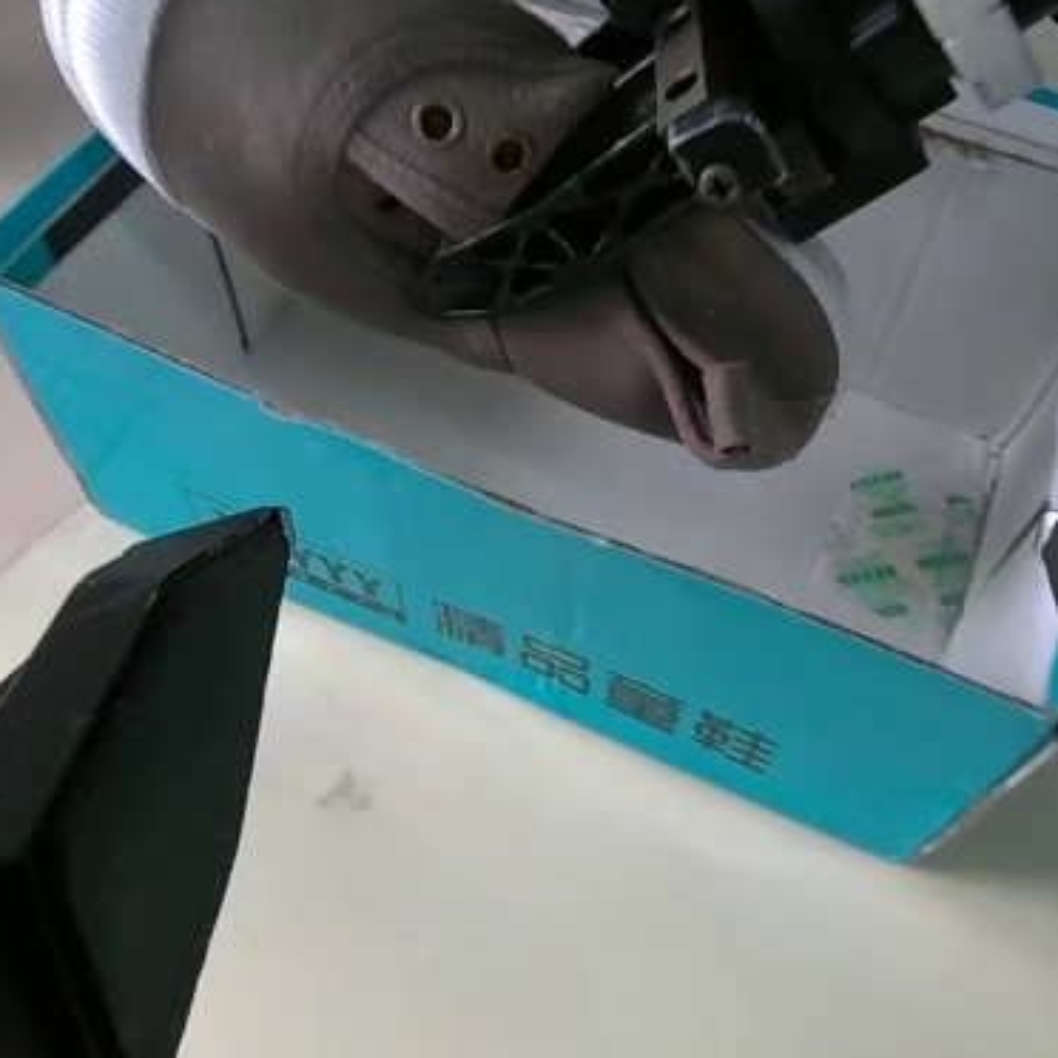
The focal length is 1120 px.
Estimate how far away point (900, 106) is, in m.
0.168
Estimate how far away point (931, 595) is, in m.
0.280
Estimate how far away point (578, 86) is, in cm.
17.3
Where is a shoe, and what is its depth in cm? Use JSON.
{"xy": [271, 35], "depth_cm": 16.6}
